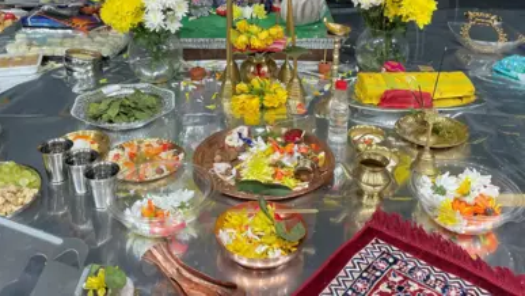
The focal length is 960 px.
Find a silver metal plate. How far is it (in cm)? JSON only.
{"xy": [121, 93], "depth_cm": 257.3}
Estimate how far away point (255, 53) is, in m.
2.48
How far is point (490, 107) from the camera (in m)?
2.46
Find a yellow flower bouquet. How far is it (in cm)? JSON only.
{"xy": [152, 4], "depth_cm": 246.4}
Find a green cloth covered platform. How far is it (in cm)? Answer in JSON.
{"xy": [217, 33], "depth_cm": 278.7}
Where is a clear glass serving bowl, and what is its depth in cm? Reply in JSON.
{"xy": [162, 189], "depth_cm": 212.7}
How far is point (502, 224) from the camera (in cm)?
198.9
